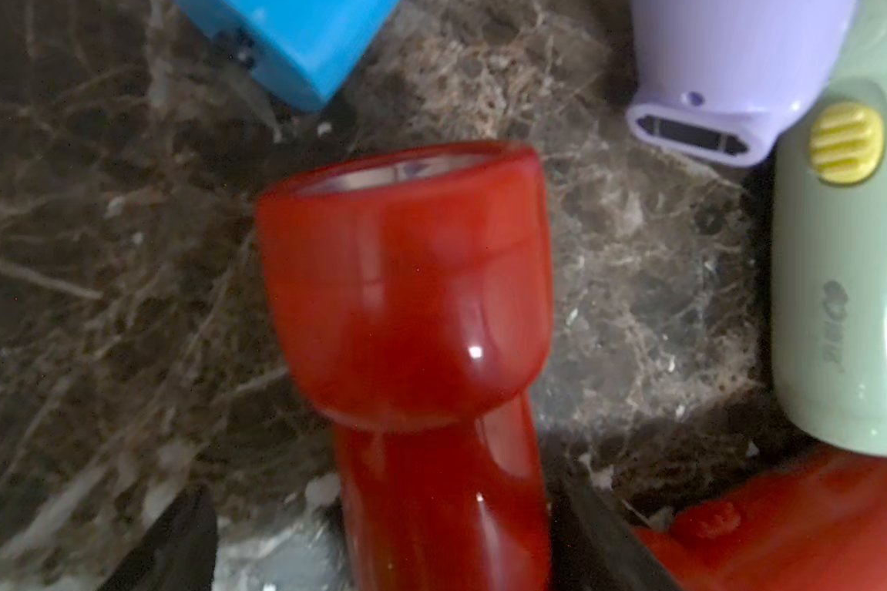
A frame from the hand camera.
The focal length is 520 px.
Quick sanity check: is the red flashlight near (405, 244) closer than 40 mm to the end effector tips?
No
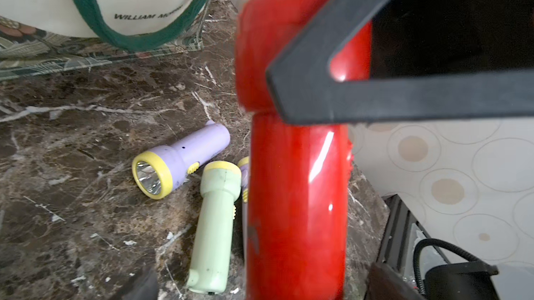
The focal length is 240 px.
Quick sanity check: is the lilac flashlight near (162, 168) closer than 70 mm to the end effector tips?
No
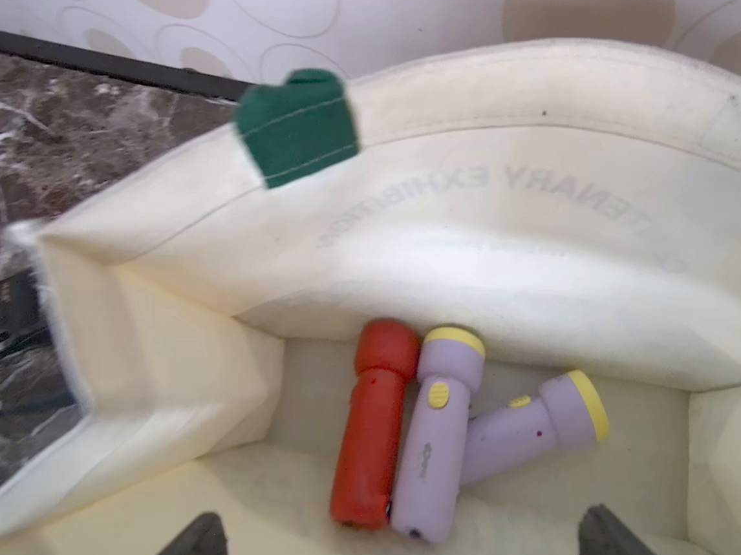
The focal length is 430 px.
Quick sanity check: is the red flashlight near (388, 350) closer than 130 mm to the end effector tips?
No
